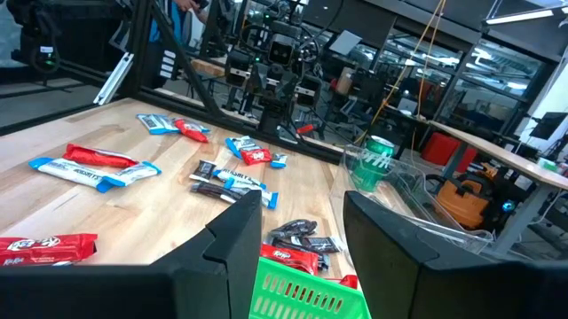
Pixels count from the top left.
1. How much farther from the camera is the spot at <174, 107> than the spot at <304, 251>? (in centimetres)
36.0 cm.
